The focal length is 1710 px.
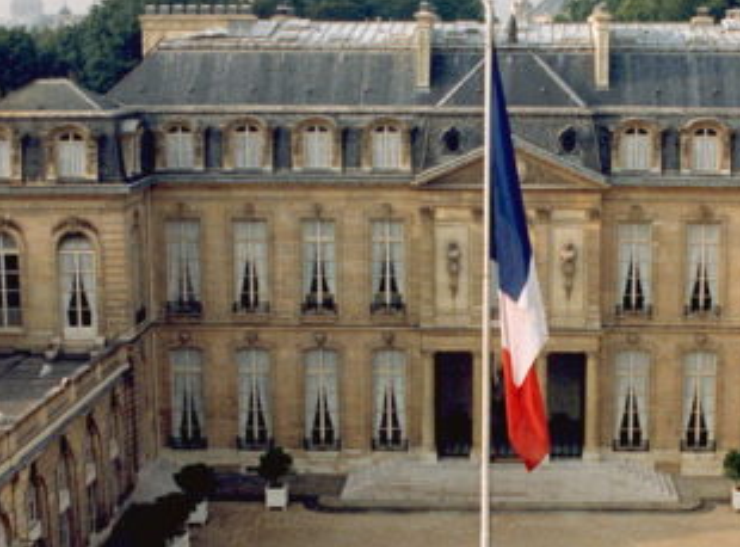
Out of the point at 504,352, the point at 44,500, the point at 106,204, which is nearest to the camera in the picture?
the point at 504,352

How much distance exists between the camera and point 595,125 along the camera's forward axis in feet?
158

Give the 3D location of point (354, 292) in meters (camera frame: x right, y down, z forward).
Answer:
(-0.43, 0.55, 49.56)

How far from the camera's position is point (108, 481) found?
45.5 metres

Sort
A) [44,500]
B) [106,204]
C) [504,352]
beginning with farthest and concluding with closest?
[106,204]
[44,500]
[504,352]

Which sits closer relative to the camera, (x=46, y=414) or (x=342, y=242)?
(x=46, y=414)

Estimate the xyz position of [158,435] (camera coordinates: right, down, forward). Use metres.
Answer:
(-6.12, 4.75, 50.71)

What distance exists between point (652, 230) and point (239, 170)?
38.8 ft

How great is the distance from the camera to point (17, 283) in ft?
159

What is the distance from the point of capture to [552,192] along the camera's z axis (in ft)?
157

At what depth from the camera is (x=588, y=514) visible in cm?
4577

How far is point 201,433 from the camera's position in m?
50.9

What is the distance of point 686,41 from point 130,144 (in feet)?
54.5

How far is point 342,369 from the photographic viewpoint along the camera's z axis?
165 feet

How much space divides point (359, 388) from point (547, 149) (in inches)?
350

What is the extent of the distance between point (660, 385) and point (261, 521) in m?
12.2

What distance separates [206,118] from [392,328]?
789 cm

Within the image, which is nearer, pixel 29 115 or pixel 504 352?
pixel 504 352

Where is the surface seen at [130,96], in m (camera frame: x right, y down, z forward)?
(-6.75, -4.98, 50.23)

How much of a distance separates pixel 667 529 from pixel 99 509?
14673 mm

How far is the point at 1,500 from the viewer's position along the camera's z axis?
3507 cm

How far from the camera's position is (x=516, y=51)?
49.3 meters

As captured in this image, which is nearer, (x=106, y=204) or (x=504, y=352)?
(x=504, y=352)
